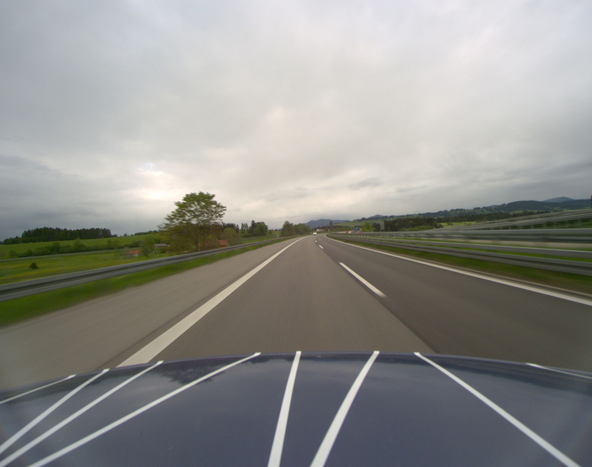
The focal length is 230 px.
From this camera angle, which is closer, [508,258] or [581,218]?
[508,258]

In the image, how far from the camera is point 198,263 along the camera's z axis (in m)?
12.6

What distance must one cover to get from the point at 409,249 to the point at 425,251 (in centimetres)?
178

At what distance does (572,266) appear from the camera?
626cm

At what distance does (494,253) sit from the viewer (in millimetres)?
8003

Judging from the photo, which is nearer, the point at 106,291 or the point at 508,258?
the point at 106,291

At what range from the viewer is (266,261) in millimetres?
13719

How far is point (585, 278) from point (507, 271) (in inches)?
80.6

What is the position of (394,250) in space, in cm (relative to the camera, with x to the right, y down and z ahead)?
(696, 120, 1620)

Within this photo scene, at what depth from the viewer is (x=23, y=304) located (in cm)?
461

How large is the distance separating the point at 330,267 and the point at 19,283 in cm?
8216

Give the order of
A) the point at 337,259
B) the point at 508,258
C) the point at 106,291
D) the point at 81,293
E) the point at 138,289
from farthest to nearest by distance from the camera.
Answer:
the point at 337,259 → the point at 508,258 → the point at 138,289 → the point at 106,291 → the point at 81,293

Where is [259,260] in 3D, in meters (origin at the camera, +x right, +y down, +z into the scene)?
(-2.37, 1.73, 14.73)

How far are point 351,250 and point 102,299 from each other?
16839 millimetres

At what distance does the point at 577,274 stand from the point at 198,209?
3060cm

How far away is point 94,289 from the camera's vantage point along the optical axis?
6.67 m

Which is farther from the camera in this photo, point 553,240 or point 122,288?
point 553,240

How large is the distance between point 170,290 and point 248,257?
31.0ft

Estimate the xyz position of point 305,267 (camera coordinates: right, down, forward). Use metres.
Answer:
(0.45, 1.64, 11.18)

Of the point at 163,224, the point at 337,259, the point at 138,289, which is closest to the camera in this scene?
the point at 138,289

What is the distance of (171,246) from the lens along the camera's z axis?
84.8 feet

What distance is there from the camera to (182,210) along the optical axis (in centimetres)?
2519

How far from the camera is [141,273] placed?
7.93 meters
